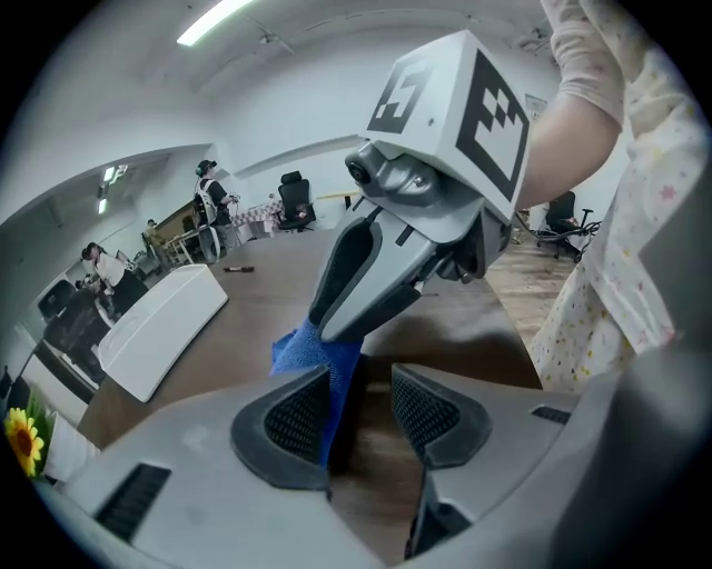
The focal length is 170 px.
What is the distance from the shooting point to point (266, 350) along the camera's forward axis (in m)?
0.19

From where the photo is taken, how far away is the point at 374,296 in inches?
4.26

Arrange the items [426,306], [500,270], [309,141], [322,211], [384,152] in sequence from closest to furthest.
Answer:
[384,152] < [426,306] < [500,270] < [309,141] < [322,211]

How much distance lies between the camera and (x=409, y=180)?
9.3 cm

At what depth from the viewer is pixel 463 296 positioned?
21.9cm

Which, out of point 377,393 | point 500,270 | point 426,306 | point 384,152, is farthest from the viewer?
point 500,270

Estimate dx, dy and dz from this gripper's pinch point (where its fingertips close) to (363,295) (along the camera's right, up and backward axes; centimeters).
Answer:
(-0.6, 4.6, -0.3)

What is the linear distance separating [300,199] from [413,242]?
276.7cm

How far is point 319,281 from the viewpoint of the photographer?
14.5cm

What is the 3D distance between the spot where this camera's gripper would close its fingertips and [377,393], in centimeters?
5.6

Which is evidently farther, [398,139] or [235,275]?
[235,275]

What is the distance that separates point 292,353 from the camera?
91 millimetres

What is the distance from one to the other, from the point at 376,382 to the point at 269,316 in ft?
0.63

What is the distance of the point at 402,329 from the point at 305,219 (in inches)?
100.50

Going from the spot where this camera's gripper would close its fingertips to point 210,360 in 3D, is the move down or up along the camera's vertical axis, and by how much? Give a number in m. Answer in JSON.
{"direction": "down", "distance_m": 0.057}

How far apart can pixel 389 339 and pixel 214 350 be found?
25.7 cm

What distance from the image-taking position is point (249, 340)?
0.21 meters

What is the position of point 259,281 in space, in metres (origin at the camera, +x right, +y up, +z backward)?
(-0.221, 0.006, -0.341)

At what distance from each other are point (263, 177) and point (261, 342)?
3191 millimetres

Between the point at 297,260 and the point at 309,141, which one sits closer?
the point at 297,260

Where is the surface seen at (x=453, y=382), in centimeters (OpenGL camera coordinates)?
(3.5, -3.7, -5.3)

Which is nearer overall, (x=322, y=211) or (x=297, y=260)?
(x=297, y=260)

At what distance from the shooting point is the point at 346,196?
200.0cm

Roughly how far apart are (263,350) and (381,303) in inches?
7.05

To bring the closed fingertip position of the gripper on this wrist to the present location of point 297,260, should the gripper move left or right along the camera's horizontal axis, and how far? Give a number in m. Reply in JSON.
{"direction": "left", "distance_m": 0.161}

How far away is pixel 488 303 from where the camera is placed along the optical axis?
0.652ft

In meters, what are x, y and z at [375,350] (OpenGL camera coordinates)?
(0.017, -0.073, -0.176)
